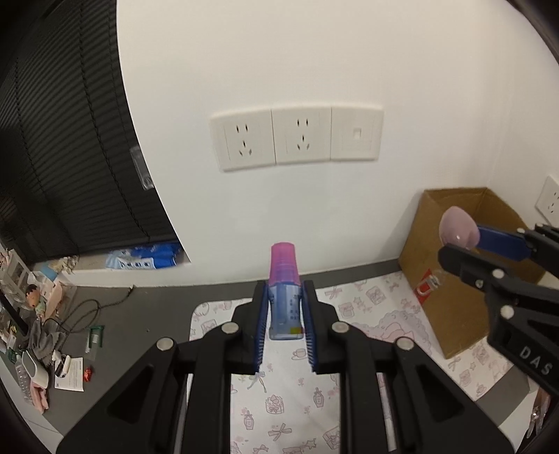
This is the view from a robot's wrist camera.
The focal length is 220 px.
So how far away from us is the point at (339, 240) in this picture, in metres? 0.439 metres
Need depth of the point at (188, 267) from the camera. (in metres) 0.444 metres
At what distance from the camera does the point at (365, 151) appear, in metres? 0.307 metres
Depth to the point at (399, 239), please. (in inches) 18.2 inches
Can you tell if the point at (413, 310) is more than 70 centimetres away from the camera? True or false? False
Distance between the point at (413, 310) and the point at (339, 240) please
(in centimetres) 23.8 centimetres
